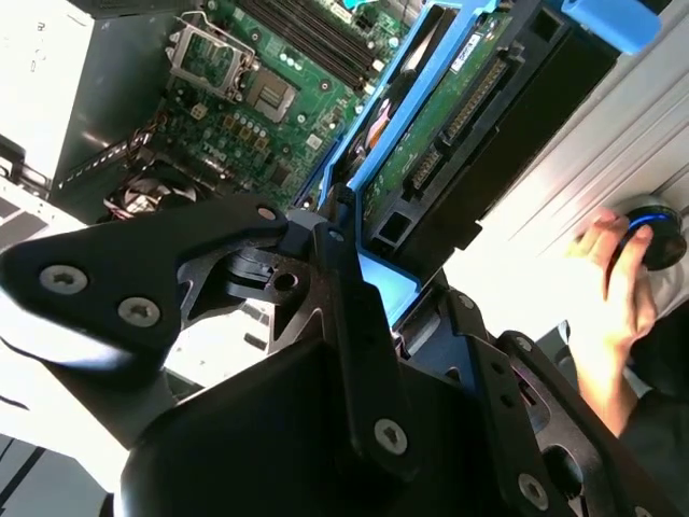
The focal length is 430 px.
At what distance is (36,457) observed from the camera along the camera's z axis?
104.7cm

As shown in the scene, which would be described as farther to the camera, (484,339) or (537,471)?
(484,339)

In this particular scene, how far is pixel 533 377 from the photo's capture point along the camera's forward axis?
0.112 metres

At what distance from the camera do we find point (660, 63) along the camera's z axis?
0.371 m

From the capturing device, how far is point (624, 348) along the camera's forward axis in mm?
479

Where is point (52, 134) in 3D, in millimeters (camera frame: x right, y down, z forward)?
(-207, -87, 299)

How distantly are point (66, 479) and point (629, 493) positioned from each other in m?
1.342

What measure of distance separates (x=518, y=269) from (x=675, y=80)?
9.04 inches

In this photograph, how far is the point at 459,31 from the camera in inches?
5.22

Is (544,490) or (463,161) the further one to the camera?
(463,161)

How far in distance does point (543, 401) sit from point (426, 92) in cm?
9.7

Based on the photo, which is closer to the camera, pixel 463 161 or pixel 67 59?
pixel 463 161

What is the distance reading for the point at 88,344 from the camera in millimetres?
62

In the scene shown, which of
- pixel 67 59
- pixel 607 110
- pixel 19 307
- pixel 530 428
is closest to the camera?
pixel 19 307

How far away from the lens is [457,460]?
77mm

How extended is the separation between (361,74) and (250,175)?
155 mm

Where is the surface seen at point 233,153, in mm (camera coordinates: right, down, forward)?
(-114, -107, 441)

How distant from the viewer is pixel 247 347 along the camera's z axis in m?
0.415

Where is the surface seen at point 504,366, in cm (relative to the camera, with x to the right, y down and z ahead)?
(3.8, 2.6, 10.0)

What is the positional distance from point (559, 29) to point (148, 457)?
115mm

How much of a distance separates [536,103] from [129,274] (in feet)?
0.321

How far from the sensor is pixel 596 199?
0.442 meters

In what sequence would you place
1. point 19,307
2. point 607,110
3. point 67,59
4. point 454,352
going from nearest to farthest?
point 19,307 < point 454,352 < point 67,59 < point 607,110
